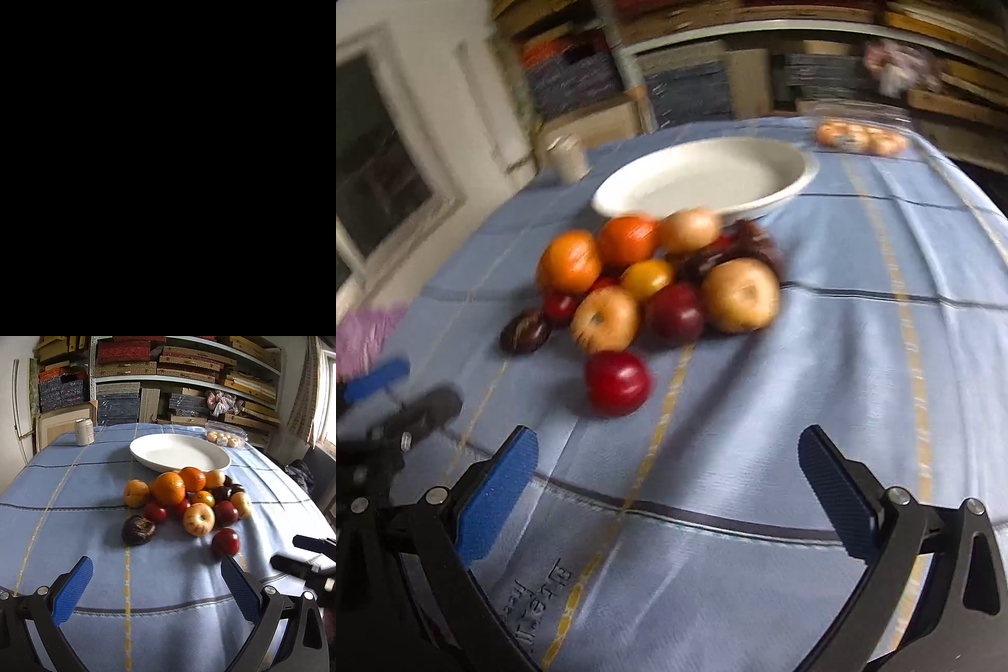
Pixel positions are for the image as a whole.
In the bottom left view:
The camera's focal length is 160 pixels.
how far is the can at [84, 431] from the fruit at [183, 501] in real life Somewhere around 418 millimetres.
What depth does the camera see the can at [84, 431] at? Its depth is about 426 millimetres.
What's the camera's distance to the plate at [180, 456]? About 414 millimetres from the camera.
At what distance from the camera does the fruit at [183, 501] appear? Close to 238 millimetres.
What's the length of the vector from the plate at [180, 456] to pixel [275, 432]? ~1650 millimetres
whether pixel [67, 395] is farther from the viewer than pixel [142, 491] yes
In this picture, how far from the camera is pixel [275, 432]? Around 1348 millimetres.
